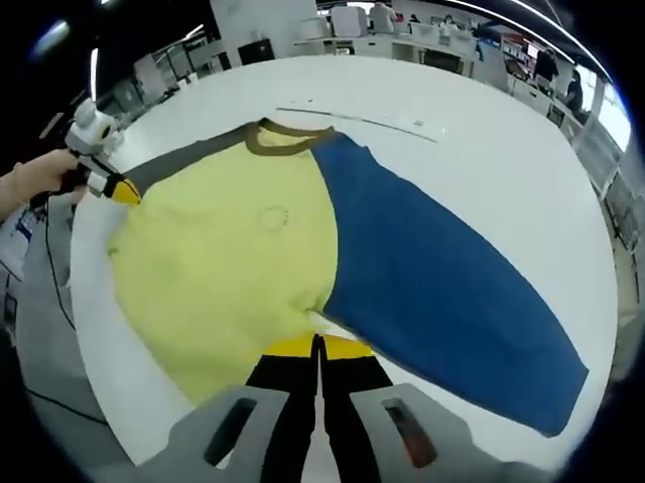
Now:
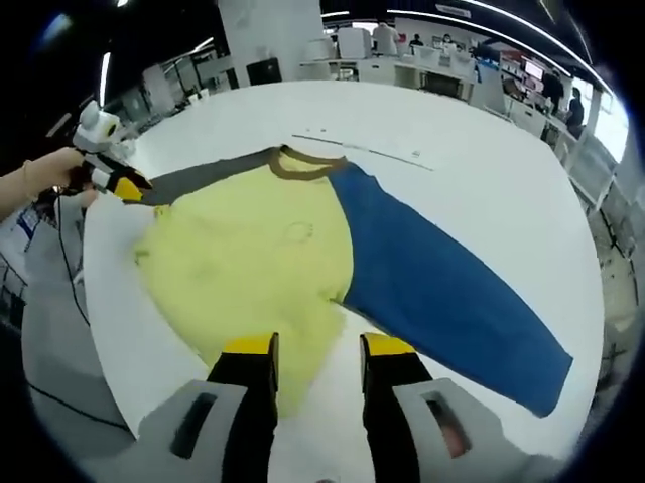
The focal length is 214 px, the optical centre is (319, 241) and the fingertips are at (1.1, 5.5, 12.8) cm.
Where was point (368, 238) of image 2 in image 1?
[357, 222]
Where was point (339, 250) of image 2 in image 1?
[321, 237]
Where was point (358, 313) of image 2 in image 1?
[343, 320]
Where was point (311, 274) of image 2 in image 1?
[285, 269]
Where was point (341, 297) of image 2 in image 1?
[323, 299]
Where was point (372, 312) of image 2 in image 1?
[360, 318]
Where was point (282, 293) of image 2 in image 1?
[250, 294]
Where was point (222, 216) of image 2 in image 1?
[190, 204]
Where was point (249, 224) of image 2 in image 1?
[217, 212]
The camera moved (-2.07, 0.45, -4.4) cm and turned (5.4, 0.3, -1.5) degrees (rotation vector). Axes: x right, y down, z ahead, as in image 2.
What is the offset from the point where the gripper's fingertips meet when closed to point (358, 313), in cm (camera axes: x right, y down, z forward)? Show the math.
In image 1: (343, 320)
Lens distortion: small
Corrected for the turn = (343, 320) rotated by (-5.4, -0.3, 1.5) degrees = (340, 344)
Disparity in y = 344 − 313 = 31 px
Pixels from centre = 344 − 241 = 103 px
Depth = (focal length × move down − pixels from centre × move ahead) / disparity = (214 × 0.45 − 103 × (-4.4)) / 31 = (96.3 − (-453.2)) / 31 = 549.5 / 31 = 17.7 cm
Right of the camera ≈ 3.5 cm
Down from the camera ≈ 6.3 cm
From the fingertips = (right, down, depth) − fingertips = (3.5, 6.3, 17.7) − (1.1, 5.5, 12.8) = (2.4, 0.8, 4.9) cm
Would closing now pinch that exact spot? no
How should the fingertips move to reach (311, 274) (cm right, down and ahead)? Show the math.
In image 1: (285, 269)
Lens distortion: small
Corrected for the turn = (285, 269) rotated by (-5.4, -0.3, 1.5) degrees = (282, 289)
Disparity in x = 282 − 311 = -29 px
Pixels from centre = 282 − 319 = -37 px
Depth = (focal length × move right − pixels from centre × move ahead) / disparity = (214 × (-2.07) − (-37) × (-4.4)) / (-29) = (-442.98 − 162.8) / (-29) = -605.78 / (-29) = 20.9 cm
Right of the camera = (x − centre x) × depth / focal length = (311 − 319) × 20.9 / 214 = -0.8 cm
Down from the camera = (y − centre y) × depth / focal length = (274 − 241) × 20.9 / 214 = 3.2 cm
From the fingertips = (right, down, depth) − fingertips = (-0.8, 3.2, 20.9) − (1.1, 5.5, 12.8) = (-1.9, -2.3, 8.1) cm
Would closing now pinch that exact spot? no
